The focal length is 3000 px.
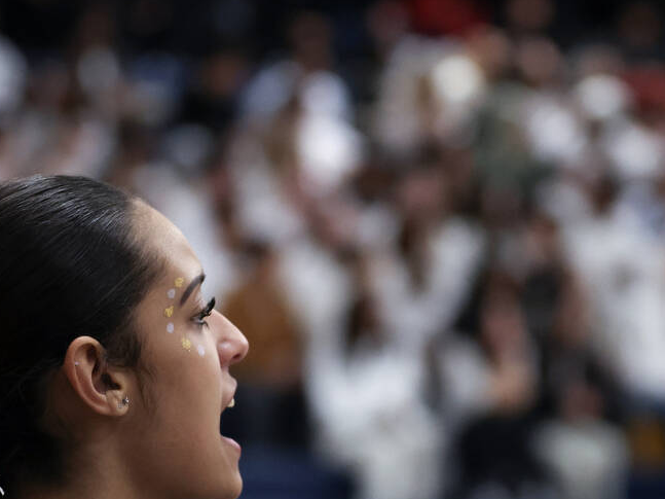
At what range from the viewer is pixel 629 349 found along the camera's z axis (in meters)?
15.0

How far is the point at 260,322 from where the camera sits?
44.3 ft

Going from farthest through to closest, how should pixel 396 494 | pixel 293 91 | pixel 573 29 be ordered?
pixel 573 29, pixel 293 91, pixel 396 494

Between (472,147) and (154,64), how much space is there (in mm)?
2397

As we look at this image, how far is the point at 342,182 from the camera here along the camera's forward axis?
50.7 ft

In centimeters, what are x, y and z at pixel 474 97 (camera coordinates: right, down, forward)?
(80, -86, 1703)

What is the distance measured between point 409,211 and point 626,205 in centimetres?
236

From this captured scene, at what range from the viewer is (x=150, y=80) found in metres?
17.5

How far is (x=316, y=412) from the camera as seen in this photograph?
13607mm

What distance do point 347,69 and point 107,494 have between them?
16.6 metres

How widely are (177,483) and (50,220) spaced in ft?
0.92

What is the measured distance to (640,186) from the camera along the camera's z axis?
55.2 ft

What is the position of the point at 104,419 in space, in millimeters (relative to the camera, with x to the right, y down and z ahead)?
(-198, 148, 2616)

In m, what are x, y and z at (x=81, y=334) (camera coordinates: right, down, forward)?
(-0.21, 0.07, 2.55)

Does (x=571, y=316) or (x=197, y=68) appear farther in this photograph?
(x=197, y=68)

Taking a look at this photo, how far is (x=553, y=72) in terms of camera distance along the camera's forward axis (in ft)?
59.3

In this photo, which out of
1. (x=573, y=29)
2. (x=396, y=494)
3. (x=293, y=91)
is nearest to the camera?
(x=396, y=494)

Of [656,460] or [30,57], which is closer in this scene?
[656,460]

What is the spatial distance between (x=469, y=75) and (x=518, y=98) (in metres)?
0.41

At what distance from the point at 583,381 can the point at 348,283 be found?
122 centimetres

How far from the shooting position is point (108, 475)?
2646 millimetres

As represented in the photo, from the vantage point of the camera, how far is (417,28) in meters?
19.9
